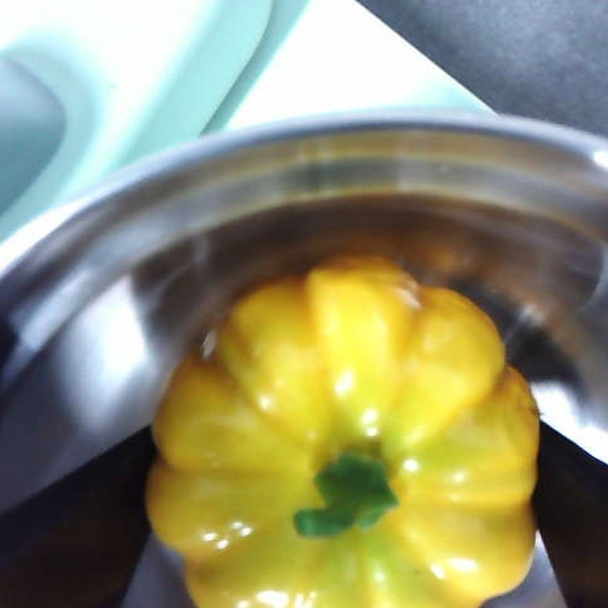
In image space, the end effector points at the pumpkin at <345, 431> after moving up.
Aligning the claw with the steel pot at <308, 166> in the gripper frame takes 7 mm to the left and 57 mm up.
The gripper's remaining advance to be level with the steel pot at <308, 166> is 9 mm.
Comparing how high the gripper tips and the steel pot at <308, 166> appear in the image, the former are lower.
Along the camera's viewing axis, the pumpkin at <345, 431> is 95 mm out.
